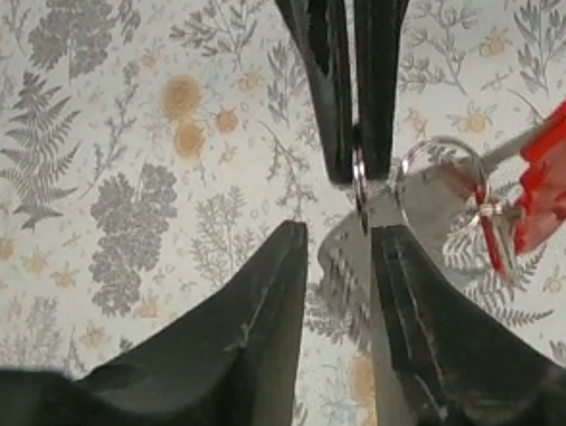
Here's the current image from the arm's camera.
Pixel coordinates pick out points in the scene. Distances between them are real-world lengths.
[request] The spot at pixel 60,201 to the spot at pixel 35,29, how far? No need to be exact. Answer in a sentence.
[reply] It comes to 18 centimetres.
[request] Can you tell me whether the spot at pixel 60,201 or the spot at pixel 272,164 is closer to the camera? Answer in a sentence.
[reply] It's the spot at pixel 272,164.
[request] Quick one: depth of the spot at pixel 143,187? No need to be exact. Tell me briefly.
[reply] About 65 centimetres.
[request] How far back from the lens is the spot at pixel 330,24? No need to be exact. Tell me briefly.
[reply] Looks like 13 centimetres.
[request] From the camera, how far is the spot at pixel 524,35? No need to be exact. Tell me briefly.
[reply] About 51 centimetres.
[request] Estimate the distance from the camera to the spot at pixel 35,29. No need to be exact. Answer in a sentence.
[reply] The depth is 74 centimetres.
